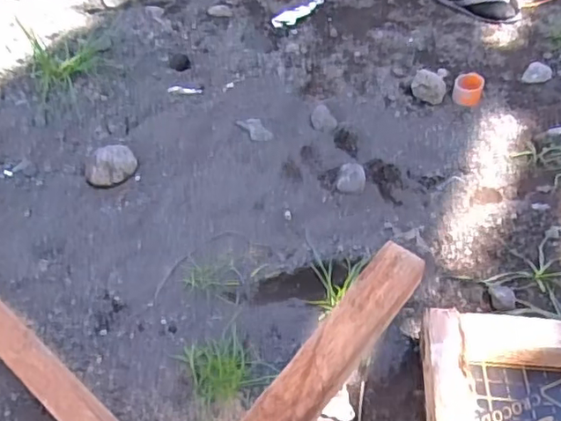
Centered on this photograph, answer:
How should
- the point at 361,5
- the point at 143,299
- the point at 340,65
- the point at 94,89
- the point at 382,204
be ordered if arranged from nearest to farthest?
the point at 143,299 → the point at 382,204 → the point at 94,89 → the point at 340,65 → the point at 361,5

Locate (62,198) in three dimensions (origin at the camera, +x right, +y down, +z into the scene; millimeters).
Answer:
(-389, -21, 1014)

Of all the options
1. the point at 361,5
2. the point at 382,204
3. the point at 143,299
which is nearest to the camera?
the point at 143,299

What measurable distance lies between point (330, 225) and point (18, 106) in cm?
67.1

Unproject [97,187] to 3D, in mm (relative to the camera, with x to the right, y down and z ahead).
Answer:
(-331, -42, 1028)

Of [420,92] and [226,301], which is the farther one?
[420,92]

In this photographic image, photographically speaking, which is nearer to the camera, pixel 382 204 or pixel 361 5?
pixel 382 204

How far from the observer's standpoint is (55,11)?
1.385 metres

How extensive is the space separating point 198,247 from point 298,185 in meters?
0.229

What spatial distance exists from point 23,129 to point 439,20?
41.56 inches

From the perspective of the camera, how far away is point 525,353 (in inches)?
30.12

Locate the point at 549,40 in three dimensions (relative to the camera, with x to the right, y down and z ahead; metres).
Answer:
(0.666, -0.421, 1.411)

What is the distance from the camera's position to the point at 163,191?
1.029 metres

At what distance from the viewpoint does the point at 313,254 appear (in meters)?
0.916

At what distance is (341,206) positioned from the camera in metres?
1.020

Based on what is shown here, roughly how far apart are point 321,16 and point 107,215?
827 millimetres

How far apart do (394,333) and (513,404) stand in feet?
0.656

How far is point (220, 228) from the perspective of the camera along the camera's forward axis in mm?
979

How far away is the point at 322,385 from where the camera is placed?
1.801 feet

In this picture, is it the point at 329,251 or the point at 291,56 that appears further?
the point at 291,56

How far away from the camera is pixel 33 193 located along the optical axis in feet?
3.354

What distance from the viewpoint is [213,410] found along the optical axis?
29.87 inches

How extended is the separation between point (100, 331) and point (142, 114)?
19.94 inches
